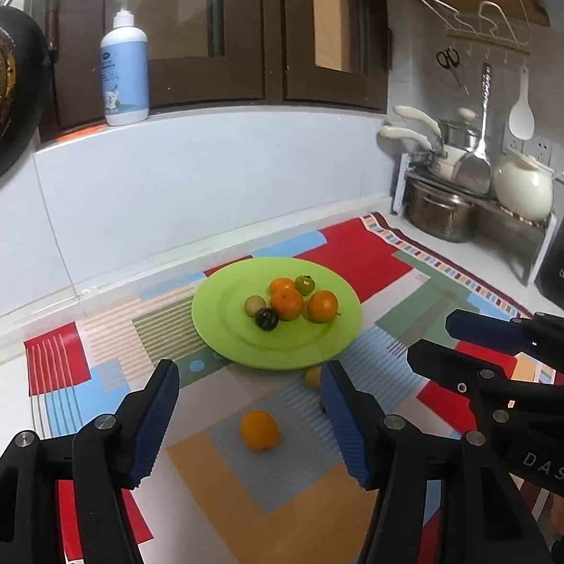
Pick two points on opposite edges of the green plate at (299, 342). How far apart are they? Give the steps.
Actual span ≈ 21.6 cm
Edges: (191, 313), (361, 313)
Apparent span = 361 − 191 = 170 px
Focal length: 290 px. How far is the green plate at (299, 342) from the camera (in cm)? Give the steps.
Depth = focal length × actual span / apparent span = 290 × 21.6 / 170 = 36.8 cm
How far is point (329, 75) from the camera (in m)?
0.47
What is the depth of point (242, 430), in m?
0.23
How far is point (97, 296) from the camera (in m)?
0.37
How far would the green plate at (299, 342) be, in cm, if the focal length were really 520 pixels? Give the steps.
Depth = focal length × actual span / apparent span = 520 × 21.6 / 170 = 66.1 cm
